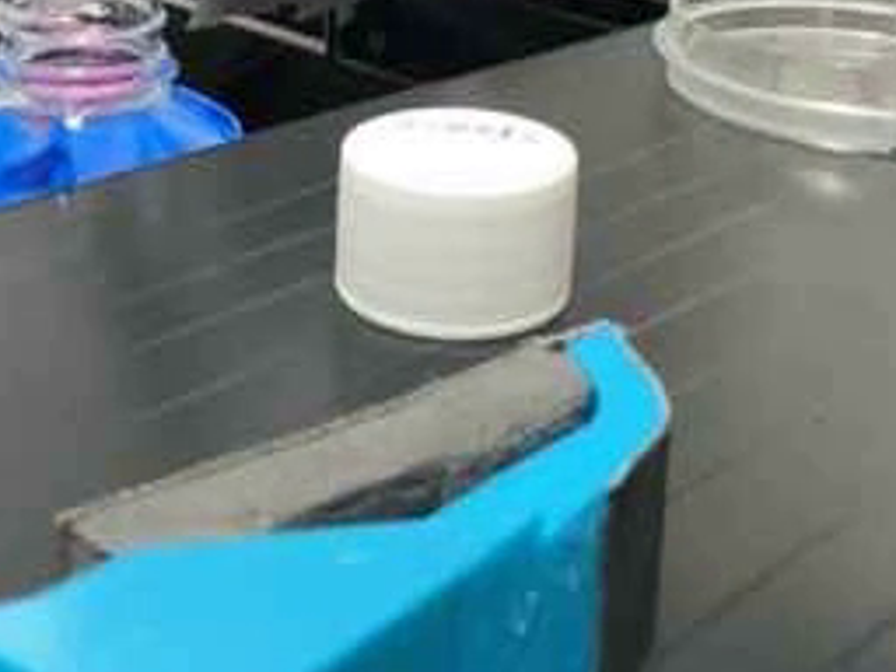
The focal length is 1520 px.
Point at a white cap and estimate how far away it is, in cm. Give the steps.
Pixel: (456, 222)
Endpoints: (334, 218), (575, 229)
Apparent size = √((575 − 334)² + (229 − 218)²) = 241 px
True size ≈ 3.9 cm
Depth = focal length × true size / apparent size = 1520 × 3.9 / 241 = 24.6 cm
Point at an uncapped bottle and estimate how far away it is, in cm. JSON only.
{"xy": [64, 106], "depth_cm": 31.5}
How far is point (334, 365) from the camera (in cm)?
23.0
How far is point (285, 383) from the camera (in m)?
0.225
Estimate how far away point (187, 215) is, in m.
0.282
